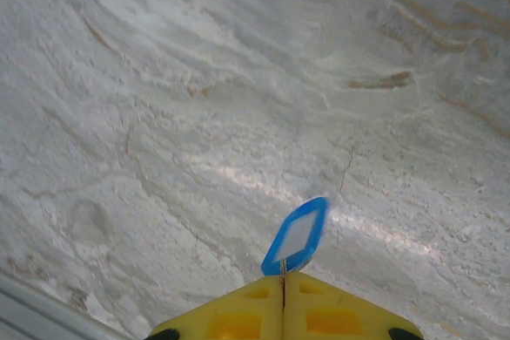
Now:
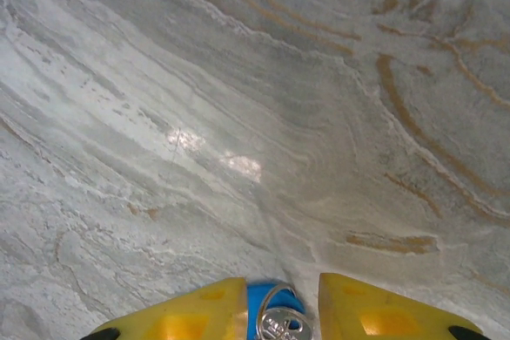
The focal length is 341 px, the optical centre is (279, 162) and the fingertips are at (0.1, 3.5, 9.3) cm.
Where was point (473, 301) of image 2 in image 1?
[444, 121]
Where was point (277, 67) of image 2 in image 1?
out of view
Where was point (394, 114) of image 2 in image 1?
out of view
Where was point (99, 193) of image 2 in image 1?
[166, 83]
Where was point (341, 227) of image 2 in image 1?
[345, 75]
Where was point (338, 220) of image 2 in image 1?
[342, 70]
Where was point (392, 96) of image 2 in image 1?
out of view
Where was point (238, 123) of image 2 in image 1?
[270, 7]
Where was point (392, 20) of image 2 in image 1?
out of view
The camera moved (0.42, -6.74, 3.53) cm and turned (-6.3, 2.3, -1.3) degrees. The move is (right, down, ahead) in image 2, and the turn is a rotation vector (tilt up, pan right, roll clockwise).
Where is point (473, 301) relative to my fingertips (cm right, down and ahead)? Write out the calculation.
In image 1: (444, 121)
Lens distortion: small
With the camera's turn undone = (444, 121) rotated by (6.3, -2.3, 1.3) degrees = (432, 87)
Parallax in y = 87 − 301 = -214 px
Pixels from centre = 87 − 162 = -75 px
Depth = (focal length × move down − pixels from centre × move ahead) / parallax = (341 × (-6.74) − (-75) × 3.53) / (-214) = (-2298.34 − (-264.75)) / (-214) = -2033.59 / (-214) = 9.5 cm
Right of the camera = (x − centre x) × depth / focal length = (473 − 279) × 9.5 / 341 = 5.4 cm
Down from the camera = (y − centre y) × depth / focal length = (301 − 162) × 9.5 / 341 = 3.9 cm
Offset = (right, down, depth) − fingertips = (5.4, 3.9, 9.5) − (0.1, 3.5, 9.3) = (5.3, 0.4, 0.2) cm
Between the fingers? no
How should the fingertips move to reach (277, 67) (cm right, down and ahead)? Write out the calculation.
In image 1: out of view, so can't triangulate
Estimated depth ≈ 8.6 cm
Right of the camera = (x − centre x) × depth / focal length = (277 − 279) × 8.6 / 341 = -0.1 cm
Down from the camera = (y − centre y) × depth / focal length = (67 − 162) × 8.6 / 341 = -2.4 cm
Offset = (right, down, depth) − fingertips = (-0.1, -2.4, 8.6) − (0.1, 3.5, 9.3) = (-0.2, -5.9, -0.7) cm
Between the fingers? no
